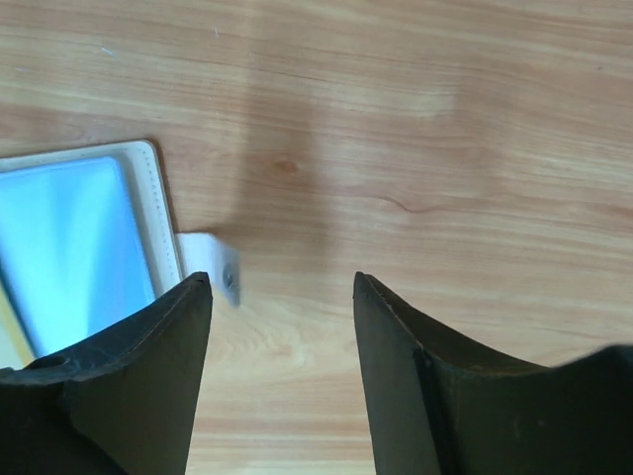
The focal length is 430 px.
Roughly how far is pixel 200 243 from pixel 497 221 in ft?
0.449

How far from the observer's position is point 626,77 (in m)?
0.192

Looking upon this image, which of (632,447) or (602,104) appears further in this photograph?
(602,104)

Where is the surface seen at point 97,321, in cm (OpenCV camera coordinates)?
(-9.5, 3.6, 17.7)

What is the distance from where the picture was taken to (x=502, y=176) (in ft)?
0.647

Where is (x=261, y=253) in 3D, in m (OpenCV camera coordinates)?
(-0.025, 0.007, 0.190)

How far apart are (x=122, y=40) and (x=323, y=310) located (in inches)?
5.61

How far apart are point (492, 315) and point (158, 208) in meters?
0.169

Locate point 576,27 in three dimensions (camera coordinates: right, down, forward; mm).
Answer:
(106, -86, 181)

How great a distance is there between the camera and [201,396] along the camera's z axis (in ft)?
0.682

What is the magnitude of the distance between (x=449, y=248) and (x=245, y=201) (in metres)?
0.098

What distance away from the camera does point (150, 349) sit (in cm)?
8.3

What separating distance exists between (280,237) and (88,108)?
0.094 meters

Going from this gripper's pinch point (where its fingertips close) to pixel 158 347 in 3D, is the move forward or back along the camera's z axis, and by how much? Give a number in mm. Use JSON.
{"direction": "back", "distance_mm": 61}

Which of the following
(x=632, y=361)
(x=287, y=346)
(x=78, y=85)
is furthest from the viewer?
(x=287, y=346)

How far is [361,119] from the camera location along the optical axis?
0.178 meters

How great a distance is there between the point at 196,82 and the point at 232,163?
0.035 m

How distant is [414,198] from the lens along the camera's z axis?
0.193 m

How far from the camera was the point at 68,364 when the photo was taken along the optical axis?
0.228 ft

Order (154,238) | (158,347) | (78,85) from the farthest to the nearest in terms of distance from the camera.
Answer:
(154,238) → (78,85) → (158,347)

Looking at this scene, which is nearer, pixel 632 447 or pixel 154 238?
pixel 632 447

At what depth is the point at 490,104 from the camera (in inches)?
7.30

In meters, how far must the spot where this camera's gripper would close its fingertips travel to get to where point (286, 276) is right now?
0.047

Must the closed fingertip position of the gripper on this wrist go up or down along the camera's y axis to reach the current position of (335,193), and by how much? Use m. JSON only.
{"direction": "up", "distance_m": 0.036}

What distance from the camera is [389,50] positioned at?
17.1 centimetres

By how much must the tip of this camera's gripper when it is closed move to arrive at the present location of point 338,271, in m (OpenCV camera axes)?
(0.028, -0.001, 0.050)
